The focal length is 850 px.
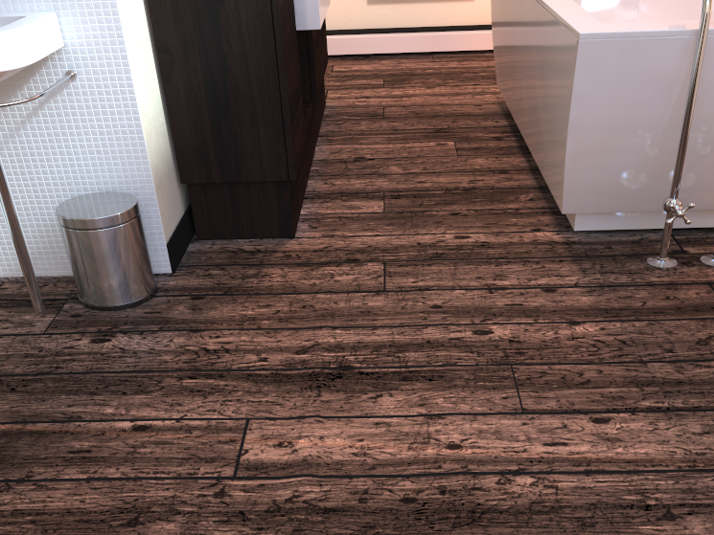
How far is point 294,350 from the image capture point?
2129 mm

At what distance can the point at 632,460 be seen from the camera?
1673mm

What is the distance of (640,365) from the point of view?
2.00 meters

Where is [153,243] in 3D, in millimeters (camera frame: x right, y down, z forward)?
(-602, -69, 2542)

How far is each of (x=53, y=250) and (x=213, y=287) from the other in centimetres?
51

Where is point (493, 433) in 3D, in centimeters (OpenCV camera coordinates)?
(29, 35, 178)

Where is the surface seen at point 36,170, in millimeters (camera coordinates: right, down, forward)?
(-903, -271, 2441)

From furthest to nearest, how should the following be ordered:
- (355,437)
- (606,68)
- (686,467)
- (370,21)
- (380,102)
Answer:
(370,21), (380,102), (606,68), (355,437), (686,467)

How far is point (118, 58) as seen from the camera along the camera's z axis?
2.29 m

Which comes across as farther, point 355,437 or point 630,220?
point 630,220

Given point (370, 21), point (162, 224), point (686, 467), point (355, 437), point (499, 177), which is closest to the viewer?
point (686, 467)

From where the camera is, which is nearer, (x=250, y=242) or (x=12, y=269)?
(x=12, y=269)

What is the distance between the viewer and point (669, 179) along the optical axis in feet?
8.33

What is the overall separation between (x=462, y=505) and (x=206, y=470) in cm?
52

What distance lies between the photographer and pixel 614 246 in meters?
2.64

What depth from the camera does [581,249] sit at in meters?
2.63

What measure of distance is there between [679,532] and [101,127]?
1.78 m

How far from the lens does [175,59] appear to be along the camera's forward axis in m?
2.54

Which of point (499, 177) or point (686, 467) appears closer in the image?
point (686, 467)

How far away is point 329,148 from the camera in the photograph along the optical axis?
12.2 ft

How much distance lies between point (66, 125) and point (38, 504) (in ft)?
3.75

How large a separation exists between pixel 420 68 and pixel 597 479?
384 centimetres

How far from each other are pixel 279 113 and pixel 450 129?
4.84 ft
